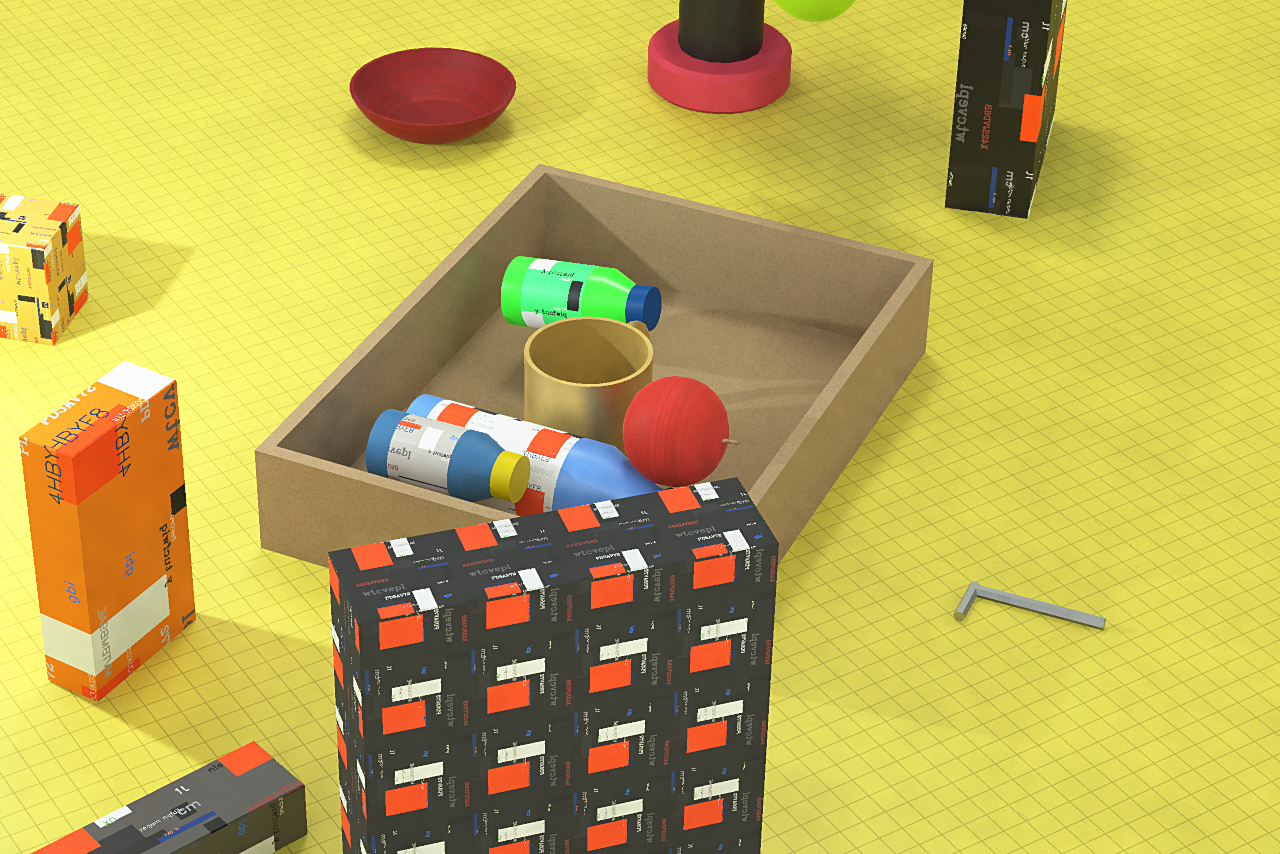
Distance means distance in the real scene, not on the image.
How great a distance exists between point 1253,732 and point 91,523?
68.3 cm

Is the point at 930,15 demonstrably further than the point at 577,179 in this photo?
Yes

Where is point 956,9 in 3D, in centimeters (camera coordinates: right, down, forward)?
(26.9, -35.5, 249.1)

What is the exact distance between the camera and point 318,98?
2336 mm

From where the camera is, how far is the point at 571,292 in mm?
1956

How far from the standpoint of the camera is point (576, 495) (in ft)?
5.957

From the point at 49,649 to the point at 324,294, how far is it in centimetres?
45.6

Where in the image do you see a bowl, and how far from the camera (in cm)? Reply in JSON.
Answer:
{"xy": [432, 93], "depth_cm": 233.1}

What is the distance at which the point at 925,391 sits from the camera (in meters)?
2.006

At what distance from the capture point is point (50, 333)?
2024 millimetres

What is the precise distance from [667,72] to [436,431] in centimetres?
60.8

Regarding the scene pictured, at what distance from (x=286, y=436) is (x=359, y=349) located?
4.17 inches

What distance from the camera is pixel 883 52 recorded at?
7.948 feet

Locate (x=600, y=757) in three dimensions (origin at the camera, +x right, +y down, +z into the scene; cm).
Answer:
(-1.9, 16.1, 142.5)

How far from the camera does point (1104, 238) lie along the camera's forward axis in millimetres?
2181

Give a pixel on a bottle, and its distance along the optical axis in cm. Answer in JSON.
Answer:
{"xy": [573, 294], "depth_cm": 195.5}

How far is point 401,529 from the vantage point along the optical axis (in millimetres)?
1784

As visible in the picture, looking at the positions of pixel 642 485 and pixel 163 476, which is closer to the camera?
pixel 163 476
